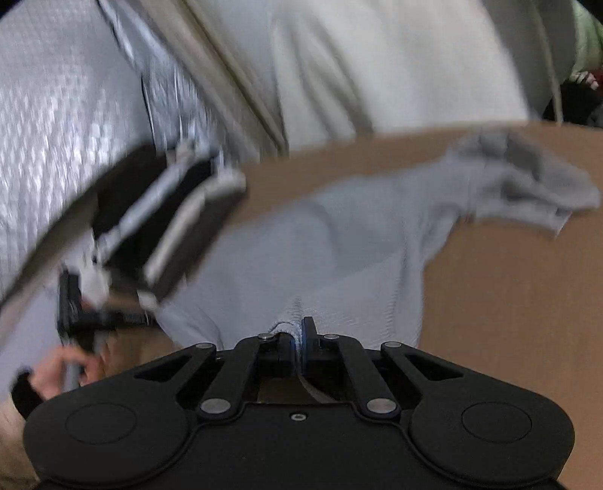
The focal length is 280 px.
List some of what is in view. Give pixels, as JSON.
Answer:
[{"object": "quilted silver-grey fabric", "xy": [57, 132]}]

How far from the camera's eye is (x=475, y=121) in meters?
0.54

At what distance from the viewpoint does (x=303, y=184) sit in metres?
0.56

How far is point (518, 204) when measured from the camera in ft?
0.79

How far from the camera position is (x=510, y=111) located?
47.1 cm

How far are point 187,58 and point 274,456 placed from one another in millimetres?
1397

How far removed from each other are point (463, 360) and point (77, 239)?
1.26 metres

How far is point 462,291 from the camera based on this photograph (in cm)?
22.3

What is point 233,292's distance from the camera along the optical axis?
375 mm

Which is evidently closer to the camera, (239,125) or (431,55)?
(431,55)

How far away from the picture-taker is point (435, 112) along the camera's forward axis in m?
0.60

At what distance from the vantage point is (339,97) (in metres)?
0.74

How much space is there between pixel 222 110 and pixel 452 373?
132.3 centimetres

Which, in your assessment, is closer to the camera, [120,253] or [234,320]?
[234,320]

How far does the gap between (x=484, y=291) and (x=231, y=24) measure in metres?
1.60

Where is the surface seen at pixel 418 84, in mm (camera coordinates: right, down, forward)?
(316, -454, 576)

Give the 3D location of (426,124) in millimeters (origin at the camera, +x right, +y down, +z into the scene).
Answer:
(344, -356, 624)
